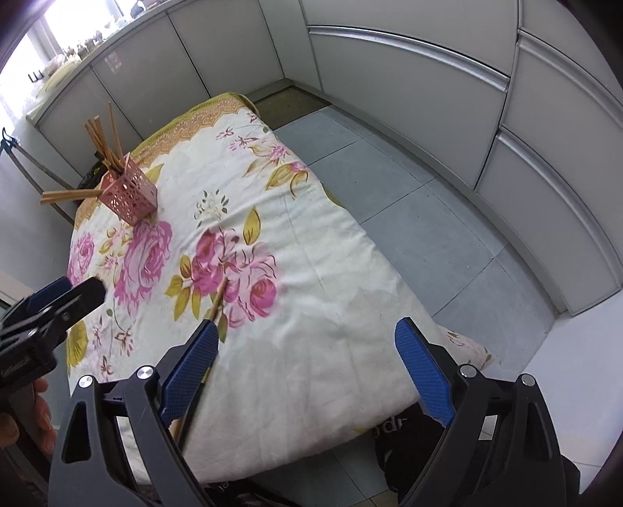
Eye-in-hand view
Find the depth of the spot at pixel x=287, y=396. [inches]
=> 7
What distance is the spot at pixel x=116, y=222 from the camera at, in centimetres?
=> 39
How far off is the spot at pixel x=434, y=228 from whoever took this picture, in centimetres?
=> 57
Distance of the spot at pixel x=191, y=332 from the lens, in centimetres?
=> 24
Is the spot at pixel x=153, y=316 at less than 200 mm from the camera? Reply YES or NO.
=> NO
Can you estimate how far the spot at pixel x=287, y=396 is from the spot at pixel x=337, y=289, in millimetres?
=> 110
